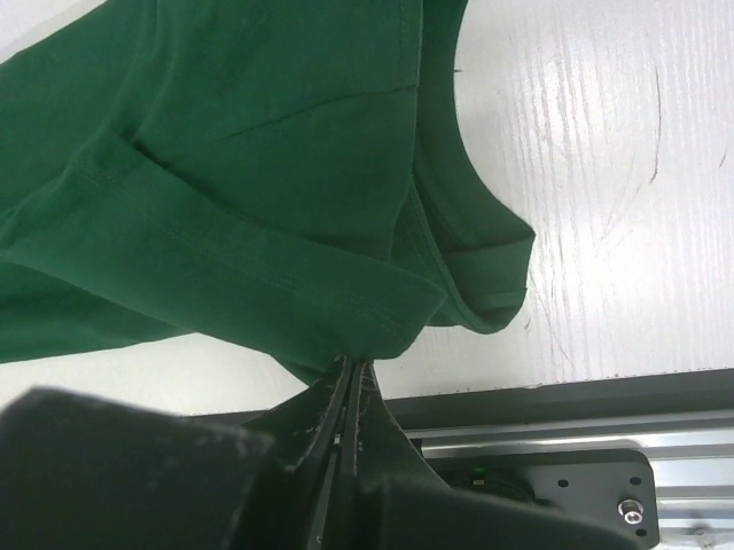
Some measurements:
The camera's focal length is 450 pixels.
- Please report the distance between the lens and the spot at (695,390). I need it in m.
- 0.259 metres.
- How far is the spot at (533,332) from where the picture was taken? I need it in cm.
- 26.1 centimetres.
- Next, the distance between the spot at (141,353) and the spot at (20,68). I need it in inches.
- 8.0 inches.
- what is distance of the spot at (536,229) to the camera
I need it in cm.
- 24.2 centimetres.
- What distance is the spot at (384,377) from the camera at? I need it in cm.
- 28.8 centimetres.
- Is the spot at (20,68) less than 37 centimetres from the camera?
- Yes.
